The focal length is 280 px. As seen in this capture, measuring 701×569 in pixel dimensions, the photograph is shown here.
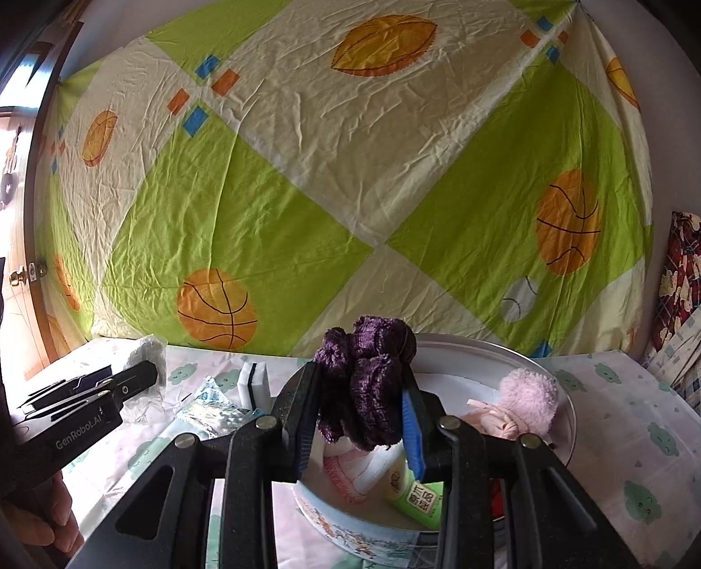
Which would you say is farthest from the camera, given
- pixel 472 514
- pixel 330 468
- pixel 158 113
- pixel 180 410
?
pixel 158 113

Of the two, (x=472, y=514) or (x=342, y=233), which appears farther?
(x=342, y=233)

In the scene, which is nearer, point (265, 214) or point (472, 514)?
point (472, 514)

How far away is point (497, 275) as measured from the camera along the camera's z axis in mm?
351

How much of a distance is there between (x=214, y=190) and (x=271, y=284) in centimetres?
15.7

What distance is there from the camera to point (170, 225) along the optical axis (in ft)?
1.134

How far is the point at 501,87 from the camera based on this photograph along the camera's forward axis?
0.861 feet

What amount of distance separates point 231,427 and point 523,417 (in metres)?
0.271

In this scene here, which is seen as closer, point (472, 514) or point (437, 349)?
point (472, 514)

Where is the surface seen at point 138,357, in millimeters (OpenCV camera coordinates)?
(-156, 51, 152)

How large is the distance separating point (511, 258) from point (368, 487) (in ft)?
1.108

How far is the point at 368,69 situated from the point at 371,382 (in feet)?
1.192

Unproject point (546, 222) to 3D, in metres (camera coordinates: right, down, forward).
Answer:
(0.281, -0.094, 0.316)

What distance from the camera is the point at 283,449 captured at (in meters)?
0.068

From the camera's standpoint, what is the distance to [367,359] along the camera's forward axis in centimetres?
10.8

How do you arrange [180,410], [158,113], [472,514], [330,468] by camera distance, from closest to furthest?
[472,514]
[330,468]
[180,410]
[158,113]

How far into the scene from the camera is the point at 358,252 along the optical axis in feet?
1.148

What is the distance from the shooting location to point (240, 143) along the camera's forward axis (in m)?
0.311

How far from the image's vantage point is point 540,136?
0.935 ft

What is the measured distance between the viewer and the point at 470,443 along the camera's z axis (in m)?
0.063

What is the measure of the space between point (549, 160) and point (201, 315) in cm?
58.4

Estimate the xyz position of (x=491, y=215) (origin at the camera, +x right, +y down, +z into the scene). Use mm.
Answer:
(191, -96, 332)

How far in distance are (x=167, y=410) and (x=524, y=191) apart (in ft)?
1.857
